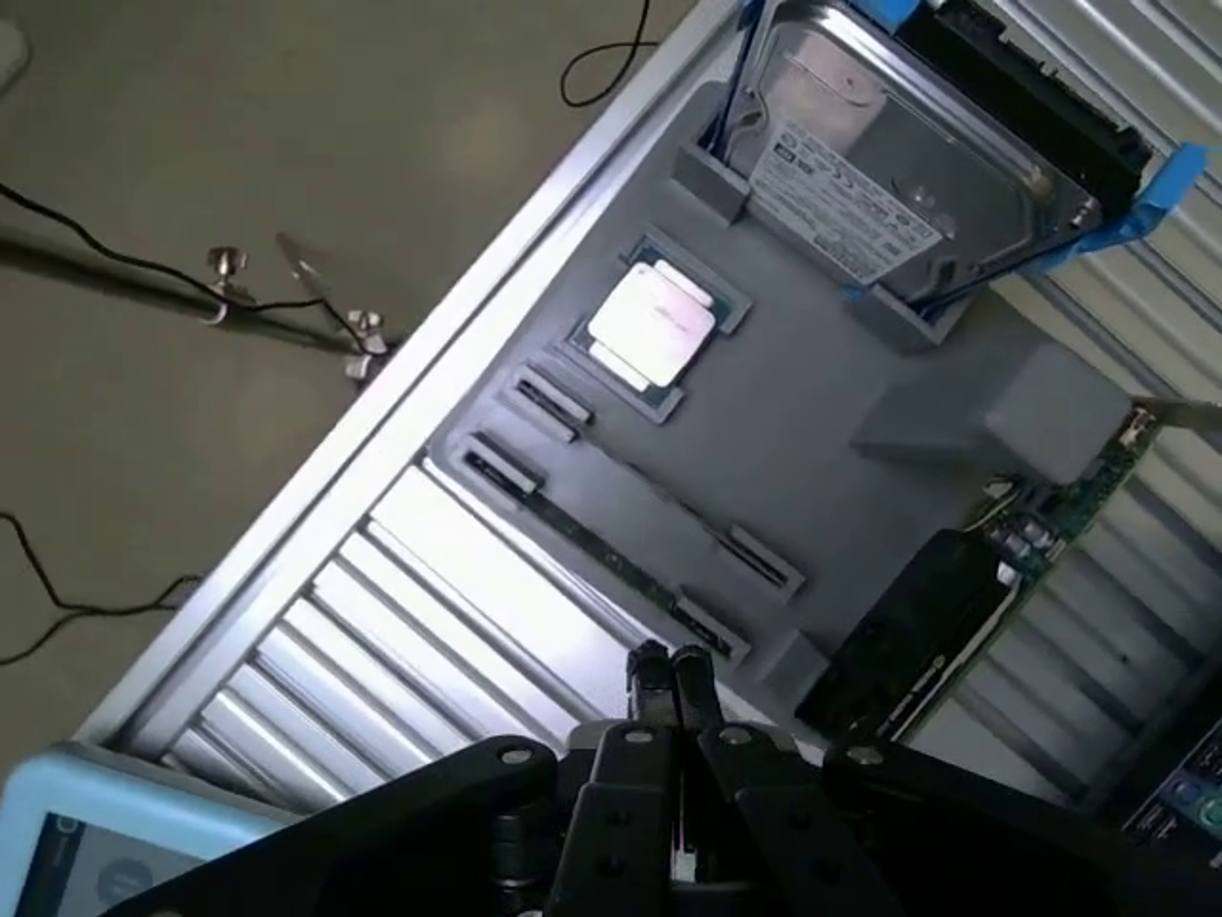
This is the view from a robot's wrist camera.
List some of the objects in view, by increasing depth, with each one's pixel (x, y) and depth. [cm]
silver hard drive: [846, 142], 21.7 cm
light blue tablet: [84, 830], 29.7 cm
gray plastic tray: [743, 493], 32.3 cm
black metal pole: [29, 253], 36.4 cm

